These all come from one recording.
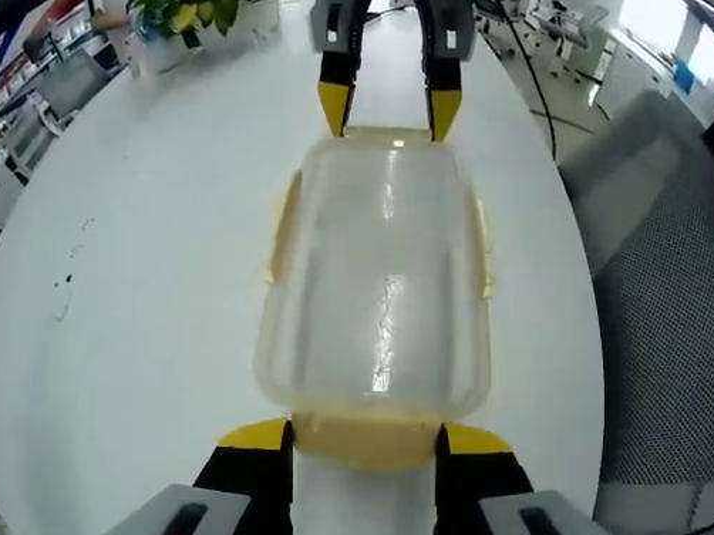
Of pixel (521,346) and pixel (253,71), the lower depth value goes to pixel (521,346).
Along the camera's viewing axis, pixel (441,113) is 6.8 in out.
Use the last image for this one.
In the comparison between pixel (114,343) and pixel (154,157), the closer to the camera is pixel (114,343).
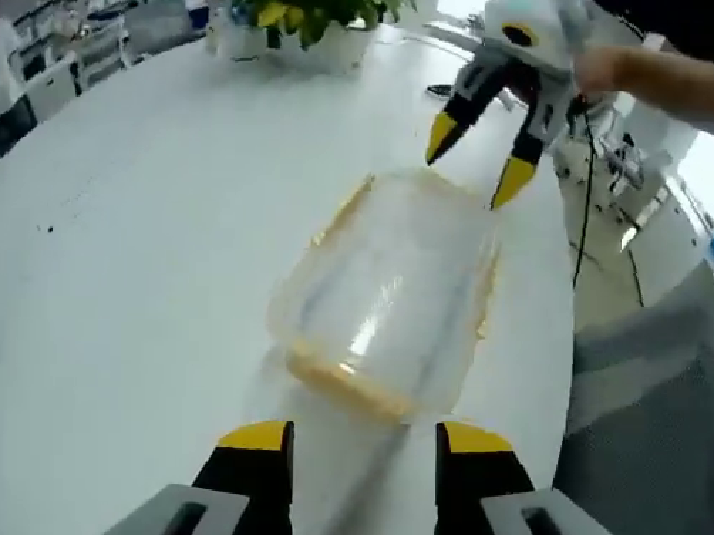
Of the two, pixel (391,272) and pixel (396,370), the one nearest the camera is pixel (396,370).
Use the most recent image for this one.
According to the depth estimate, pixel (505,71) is 7.6 in from the camera.
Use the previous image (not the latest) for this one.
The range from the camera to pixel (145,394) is 7.6 in.
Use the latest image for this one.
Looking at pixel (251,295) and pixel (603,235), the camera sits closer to pixel (251,295).
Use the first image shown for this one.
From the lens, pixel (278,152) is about 12.2 in away.
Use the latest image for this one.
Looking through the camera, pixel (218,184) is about 11.7 in away.
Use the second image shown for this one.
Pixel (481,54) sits 7.7 in from the camera.
